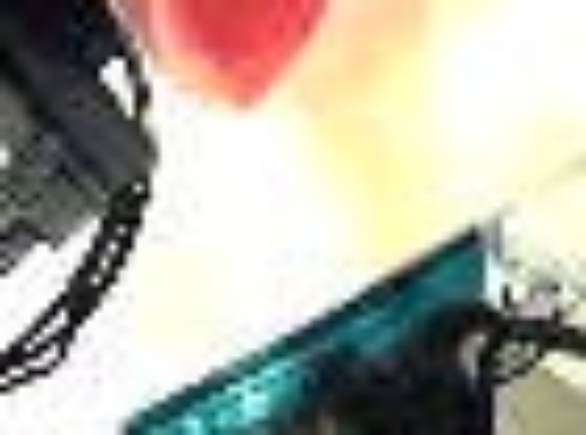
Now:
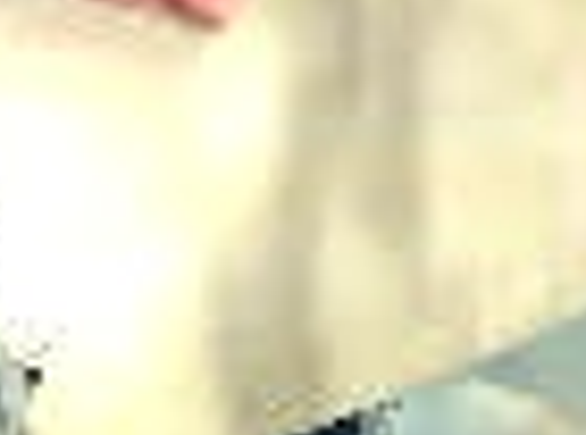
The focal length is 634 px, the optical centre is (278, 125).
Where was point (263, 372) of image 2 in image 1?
[371, 203]
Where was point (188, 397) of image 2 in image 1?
[302, 241]
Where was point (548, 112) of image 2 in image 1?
out of view
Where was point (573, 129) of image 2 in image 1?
out of view
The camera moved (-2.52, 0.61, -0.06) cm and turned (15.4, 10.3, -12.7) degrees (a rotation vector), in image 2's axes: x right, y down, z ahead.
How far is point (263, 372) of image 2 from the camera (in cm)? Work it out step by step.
Match in image 1: (371, 203)
Lens distortion: too large to triangulate
Estimated depth ≈ 36.5 cm
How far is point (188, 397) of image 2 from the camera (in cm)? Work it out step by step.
Match in image 1: (302, 241)
Lens distortion: too large to triangulate
Estimated depth ≈ 33.4 cm
